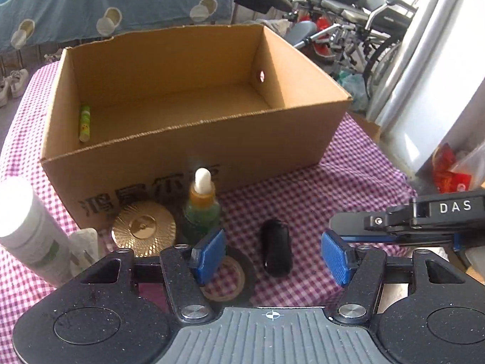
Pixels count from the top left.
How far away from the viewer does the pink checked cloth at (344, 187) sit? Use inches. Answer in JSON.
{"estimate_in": 12.7}
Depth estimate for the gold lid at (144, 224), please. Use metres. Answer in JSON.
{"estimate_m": 0.186}
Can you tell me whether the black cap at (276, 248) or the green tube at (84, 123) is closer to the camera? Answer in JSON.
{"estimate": "black cap"}
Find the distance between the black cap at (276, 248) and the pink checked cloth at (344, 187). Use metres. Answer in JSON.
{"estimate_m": 0.138}
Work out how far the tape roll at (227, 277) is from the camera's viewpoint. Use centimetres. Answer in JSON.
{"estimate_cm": 20.8}
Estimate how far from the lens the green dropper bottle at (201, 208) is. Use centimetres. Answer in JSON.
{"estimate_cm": 18.7}
